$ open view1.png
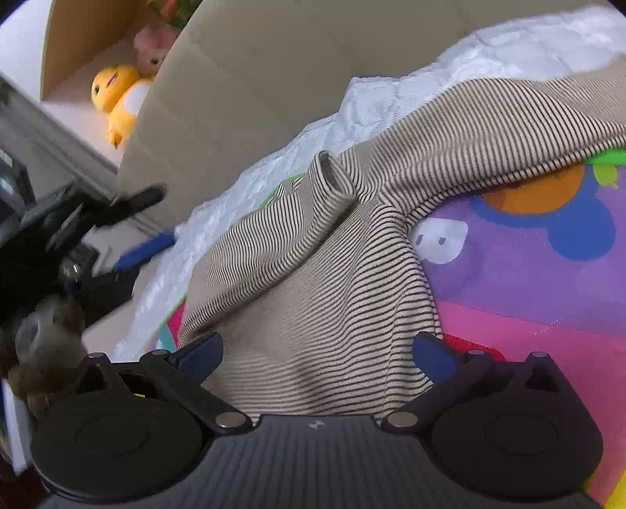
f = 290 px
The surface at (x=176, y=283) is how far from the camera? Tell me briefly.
Close to 58.4 centimetres.
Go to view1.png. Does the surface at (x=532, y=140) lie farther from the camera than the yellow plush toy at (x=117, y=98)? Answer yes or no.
No.
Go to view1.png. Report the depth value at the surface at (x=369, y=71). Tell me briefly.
Maybe 35.9 centimetres.
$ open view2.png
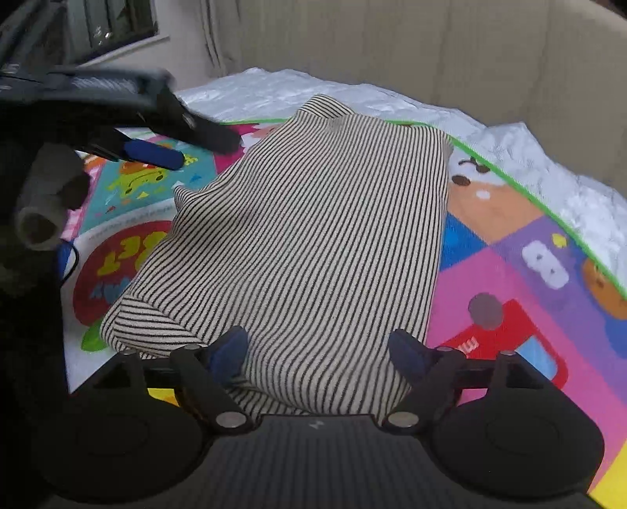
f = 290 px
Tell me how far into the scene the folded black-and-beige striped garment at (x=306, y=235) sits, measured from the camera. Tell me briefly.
Around 20.6 centimetres.
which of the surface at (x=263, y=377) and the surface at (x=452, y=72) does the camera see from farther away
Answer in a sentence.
I think the surface at (x=452, y=72).
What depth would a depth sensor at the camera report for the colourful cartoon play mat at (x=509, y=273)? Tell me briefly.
Around 19.7 centimetres.
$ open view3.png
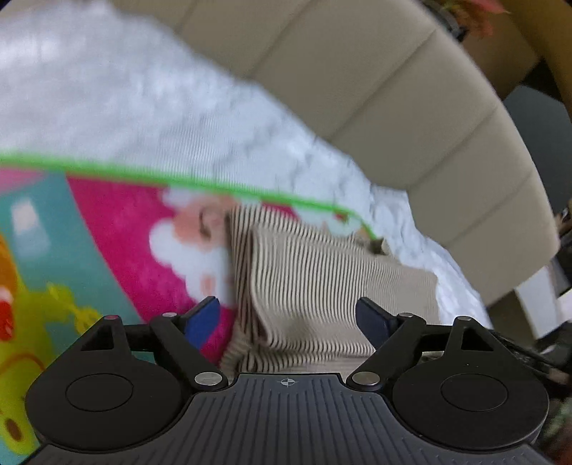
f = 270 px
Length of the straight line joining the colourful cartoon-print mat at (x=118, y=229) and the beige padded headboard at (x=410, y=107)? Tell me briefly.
Estimated: 45.7 centimetres.
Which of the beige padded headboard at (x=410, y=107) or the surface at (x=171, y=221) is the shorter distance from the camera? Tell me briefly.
The surface at (x=171, y=221), by the look of it.
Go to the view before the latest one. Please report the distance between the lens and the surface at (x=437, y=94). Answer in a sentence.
The camera is 47.2 centimetres from the surface at (x=437, y=94).
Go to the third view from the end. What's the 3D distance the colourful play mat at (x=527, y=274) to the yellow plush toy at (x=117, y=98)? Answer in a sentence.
It's about 118.0 centimetres.
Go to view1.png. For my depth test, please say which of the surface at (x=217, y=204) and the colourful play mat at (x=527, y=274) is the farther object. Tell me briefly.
The surface at (x=217, y=204), I'd say.
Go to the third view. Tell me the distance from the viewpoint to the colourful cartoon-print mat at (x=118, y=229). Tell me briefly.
Roughly 15.9 centimetres from the viewpoint.
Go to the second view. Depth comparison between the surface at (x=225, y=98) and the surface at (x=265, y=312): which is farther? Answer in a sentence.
I think the surface at (x=225, y=98).
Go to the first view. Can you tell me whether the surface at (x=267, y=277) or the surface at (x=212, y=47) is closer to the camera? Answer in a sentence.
The surface at (x=267, y=277) is closest.
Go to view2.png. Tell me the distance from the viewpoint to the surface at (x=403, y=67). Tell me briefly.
Maybe 48.5 centimetres.
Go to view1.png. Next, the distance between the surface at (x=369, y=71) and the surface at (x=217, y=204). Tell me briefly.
Roughly 45.5 centimetres.
